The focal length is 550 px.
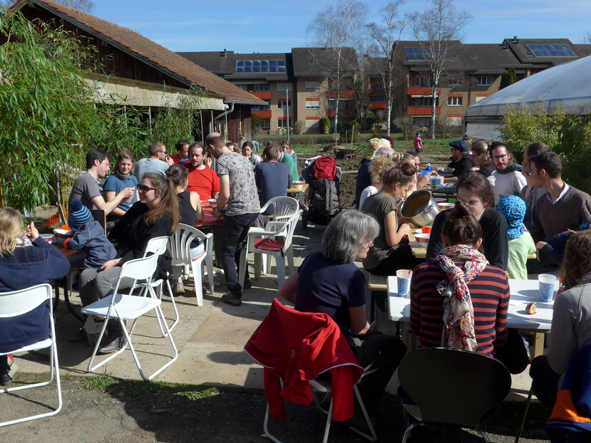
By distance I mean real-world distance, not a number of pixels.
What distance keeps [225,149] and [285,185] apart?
1.74m

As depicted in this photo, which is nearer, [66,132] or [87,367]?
[87,367]

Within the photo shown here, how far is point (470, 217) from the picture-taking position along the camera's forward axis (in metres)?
2.88

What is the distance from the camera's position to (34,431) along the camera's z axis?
10.3 feet

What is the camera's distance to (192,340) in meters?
4.44

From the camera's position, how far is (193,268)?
5152 millimetres

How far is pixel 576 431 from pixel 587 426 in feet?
0.17

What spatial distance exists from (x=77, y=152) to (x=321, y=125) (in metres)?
41.2

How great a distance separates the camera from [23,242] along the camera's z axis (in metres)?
3.49

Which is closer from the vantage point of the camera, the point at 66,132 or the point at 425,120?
the point at 66,132

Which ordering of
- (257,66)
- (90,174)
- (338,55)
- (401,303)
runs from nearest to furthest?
(401,303), (90,174), (338,55), (257,66)

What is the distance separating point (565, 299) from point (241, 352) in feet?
7.96

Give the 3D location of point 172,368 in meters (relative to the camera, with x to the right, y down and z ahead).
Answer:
(-0.88, 1.06, 3.96)

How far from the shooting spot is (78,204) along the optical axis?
3964mm

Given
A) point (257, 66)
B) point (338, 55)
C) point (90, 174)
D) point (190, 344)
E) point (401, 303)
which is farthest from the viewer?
point (257, 66)

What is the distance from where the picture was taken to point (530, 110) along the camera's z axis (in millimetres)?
12307

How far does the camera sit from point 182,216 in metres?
5.39

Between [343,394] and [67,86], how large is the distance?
557 centimetres

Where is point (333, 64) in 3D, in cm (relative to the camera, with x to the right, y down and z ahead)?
(306, -1258, 4450)

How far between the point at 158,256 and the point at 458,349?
246 centimetres

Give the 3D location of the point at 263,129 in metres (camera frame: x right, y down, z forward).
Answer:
(-2.88, -8.18, 49.42)

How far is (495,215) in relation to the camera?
3778 mm

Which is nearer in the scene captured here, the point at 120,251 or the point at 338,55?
the point at 120,251
